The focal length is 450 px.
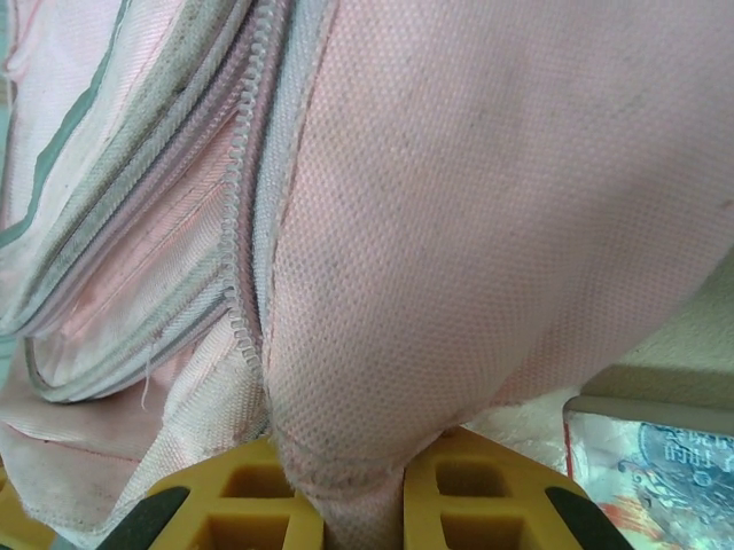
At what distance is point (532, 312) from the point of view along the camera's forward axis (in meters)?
0.065

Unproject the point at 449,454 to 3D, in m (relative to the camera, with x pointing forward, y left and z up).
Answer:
(0.073, -0.013, -0.030)

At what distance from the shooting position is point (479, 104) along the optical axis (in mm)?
55

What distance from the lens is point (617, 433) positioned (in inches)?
4.59

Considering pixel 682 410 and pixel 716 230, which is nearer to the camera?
pixel 716 230

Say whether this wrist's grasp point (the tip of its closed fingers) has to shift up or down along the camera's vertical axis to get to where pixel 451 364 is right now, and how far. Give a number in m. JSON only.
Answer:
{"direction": "up", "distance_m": 0.023}

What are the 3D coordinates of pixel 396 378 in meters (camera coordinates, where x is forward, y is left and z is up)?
(0.061, -0.004, -0.014)

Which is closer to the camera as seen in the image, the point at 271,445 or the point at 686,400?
the point at 271,445

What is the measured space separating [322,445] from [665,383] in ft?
0.350

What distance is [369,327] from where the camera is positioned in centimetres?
5.8

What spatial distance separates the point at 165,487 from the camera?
6.4 cm

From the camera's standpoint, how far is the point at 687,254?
0.067 meters

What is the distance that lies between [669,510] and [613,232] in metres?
0.089

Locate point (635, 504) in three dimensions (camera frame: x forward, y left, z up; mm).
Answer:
(114, -69, -60)

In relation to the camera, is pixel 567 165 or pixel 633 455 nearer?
pixel 567 165

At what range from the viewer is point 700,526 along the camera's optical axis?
0.106m

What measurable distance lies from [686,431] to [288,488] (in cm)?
9.7

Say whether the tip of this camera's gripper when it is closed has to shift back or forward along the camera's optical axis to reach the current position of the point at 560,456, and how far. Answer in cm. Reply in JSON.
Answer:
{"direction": "forward", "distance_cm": 4.8}

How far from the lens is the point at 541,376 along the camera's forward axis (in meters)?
0.076

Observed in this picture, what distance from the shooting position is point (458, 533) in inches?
2.35

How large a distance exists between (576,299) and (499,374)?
0.016 meters

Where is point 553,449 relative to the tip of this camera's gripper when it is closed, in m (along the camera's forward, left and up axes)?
(0.050, -0.058, -0.021)

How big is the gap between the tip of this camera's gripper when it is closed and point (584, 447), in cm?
6.7

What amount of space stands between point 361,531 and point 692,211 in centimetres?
6.4

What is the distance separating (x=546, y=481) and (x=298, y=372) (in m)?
0.040
